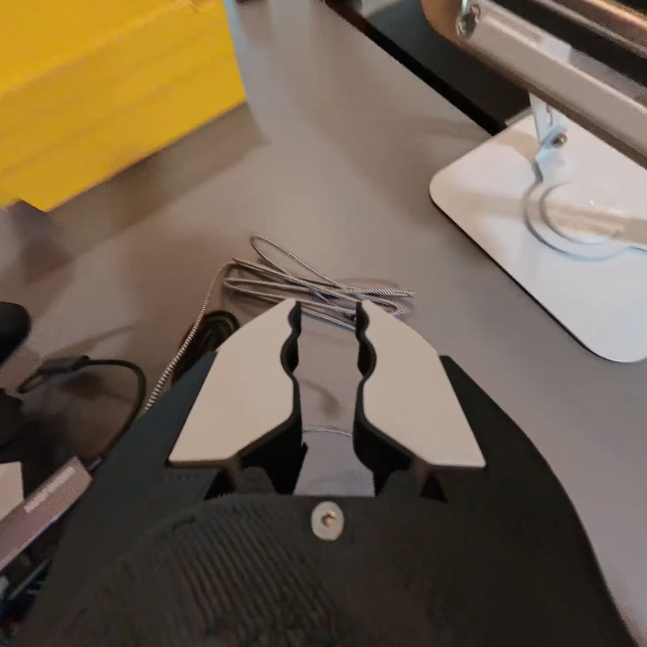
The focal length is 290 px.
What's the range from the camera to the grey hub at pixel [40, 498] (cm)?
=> The grey hub at pixel [40, 498] has a depth from the camera of 15.8 cm.
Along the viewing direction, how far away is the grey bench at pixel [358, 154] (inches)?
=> Seen from the camera, the grey bench at pixel [358, 154] lies at a depth of 12.1 in.
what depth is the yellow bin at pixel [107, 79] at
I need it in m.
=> From the lens, the yellow bin at pixel [107, 79] is about 0.263 m away.
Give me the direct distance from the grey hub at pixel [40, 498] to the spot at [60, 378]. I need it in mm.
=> Measured in 3D, the distance from the grey hub at pixel [40, 498] to the spot at [60, 378] is 141 mm.
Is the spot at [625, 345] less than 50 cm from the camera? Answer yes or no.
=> Yes.
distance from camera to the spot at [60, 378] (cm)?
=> Along the camera's viewing axis, the spot at [60, 378] is 26.3 cm out.
